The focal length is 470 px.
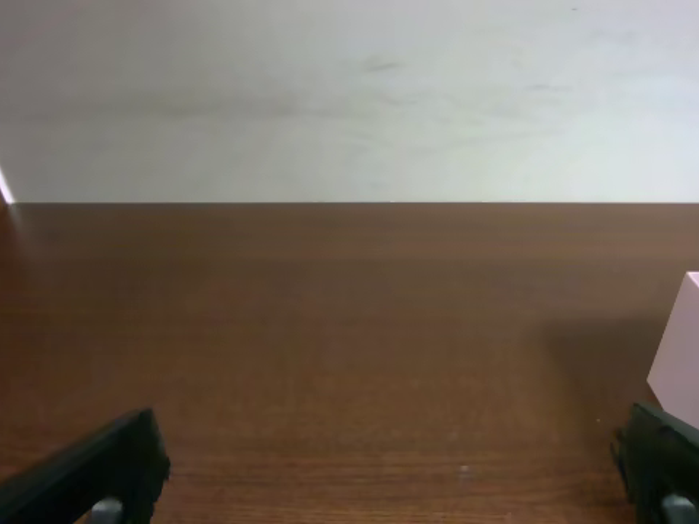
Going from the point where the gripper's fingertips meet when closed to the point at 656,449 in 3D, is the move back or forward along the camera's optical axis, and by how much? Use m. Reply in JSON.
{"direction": "back", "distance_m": 0.017}

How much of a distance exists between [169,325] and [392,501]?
9.91 inches

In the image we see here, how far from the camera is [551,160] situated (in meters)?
0.572

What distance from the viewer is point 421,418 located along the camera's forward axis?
31.0 cm

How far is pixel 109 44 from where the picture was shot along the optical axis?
0.566m

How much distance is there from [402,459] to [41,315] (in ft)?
1.157

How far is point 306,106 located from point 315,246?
0.176m

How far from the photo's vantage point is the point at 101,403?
1.131 feet

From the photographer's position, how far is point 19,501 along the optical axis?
0.065 m

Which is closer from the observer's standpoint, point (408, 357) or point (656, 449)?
point (656, 449)

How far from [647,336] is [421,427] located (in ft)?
0.688

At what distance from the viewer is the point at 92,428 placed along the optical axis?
0.325 m

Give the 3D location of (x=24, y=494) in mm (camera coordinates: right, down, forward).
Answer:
(-43, 31, 66)

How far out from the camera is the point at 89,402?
347 millimetres

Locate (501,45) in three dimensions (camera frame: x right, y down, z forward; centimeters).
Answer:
(17.1, -24.2, 51.4)

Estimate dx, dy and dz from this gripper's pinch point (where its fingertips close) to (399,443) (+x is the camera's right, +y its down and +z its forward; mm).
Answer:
(24, 80, 200)

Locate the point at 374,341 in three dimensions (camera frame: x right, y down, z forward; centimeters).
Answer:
(2.1, 6.4, 38.2)

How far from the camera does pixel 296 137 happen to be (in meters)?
0.596

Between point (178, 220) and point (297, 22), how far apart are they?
0.907 ft

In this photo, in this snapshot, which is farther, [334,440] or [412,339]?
[412,339]

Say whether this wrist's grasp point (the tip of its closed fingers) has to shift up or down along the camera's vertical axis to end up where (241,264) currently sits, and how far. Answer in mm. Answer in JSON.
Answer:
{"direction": "up", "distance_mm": 32}

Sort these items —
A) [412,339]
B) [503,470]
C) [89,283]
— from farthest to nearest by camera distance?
1. [89,283]
2. [412,339]
3. [503,470]

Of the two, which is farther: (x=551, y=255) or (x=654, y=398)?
(x=551, y=255)

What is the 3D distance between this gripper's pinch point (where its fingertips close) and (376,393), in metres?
0.245

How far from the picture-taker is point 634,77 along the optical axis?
511 mm

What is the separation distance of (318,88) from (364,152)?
0.306 feet

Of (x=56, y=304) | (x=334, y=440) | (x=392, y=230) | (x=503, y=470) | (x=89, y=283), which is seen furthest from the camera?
(x=392, y=230)
